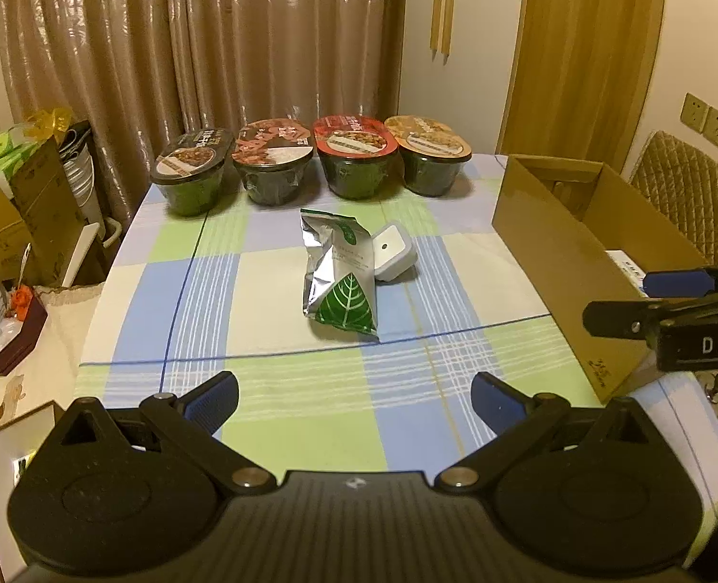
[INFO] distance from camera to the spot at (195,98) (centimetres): 117.9
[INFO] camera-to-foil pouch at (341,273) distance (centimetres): 38.4
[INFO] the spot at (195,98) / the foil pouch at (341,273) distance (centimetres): 127.6
